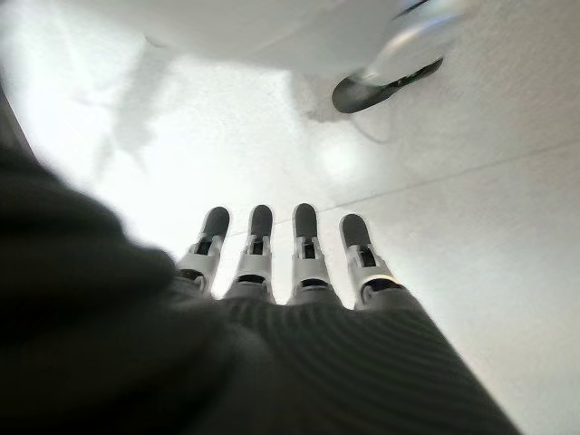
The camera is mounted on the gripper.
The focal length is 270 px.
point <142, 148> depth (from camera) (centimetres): 55
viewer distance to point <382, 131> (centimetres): 34
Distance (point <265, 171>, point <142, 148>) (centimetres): 26
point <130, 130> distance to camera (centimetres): 55
